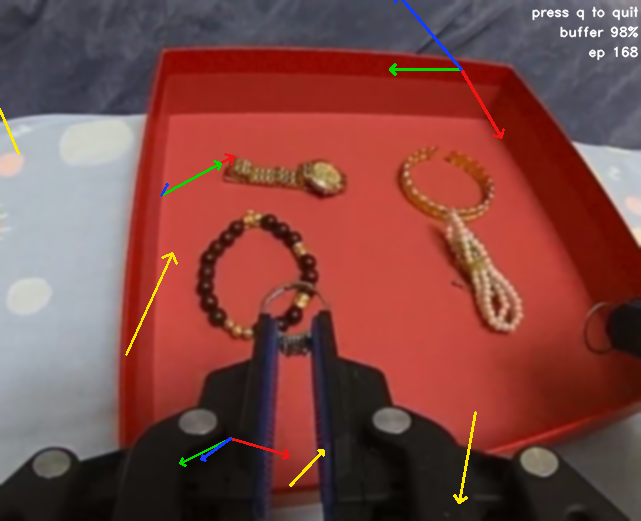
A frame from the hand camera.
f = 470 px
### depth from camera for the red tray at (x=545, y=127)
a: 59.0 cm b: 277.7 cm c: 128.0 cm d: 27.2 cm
d: 27.2 cm

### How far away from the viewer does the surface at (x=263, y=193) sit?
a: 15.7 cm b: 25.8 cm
b: 25.8 cm

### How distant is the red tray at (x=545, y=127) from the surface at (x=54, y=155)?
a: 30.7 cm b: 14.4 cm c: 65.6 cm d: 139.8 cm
a: 30.7 cm

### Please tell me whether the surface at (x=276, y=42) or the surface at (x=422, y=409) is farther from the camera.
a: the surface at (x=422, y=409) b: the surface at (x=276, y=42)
b: the surface at (x=276, y=42)

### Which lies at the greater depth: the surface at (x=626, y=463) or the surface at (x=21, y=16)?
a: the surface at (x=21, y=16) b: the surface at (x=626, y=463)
a: the surface at (x=21, y=16)

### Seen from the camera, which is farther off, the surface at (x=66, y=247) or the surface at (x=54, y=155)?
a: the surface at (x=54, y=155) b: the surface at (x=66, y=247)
a: the surface at (x=54, y=155)

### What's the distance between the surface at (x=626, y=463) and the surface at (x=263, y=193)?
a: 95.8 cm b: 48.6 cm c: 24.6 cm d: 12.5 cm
c: 24.6 cm

